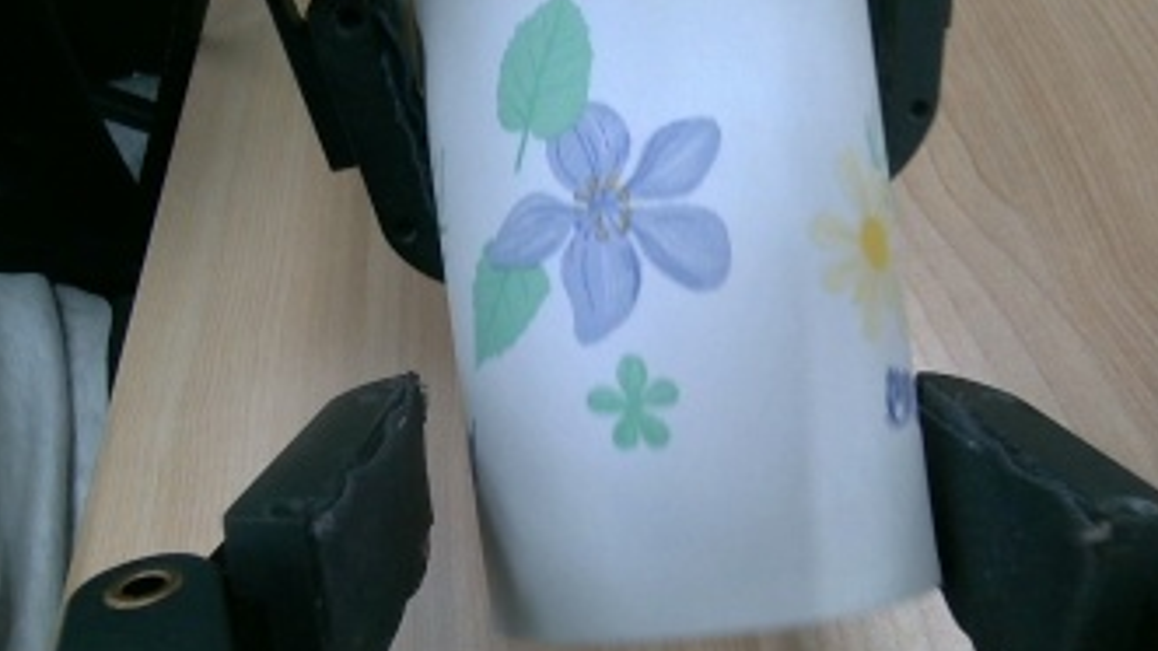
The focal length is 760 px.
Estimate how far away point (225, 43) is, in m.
0.301
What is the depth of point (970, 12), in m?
0.233
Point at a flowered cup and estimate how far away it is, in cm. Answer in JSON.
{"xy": [652, 96], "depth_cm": 6.9}
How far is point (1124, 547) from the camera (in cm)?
6.3
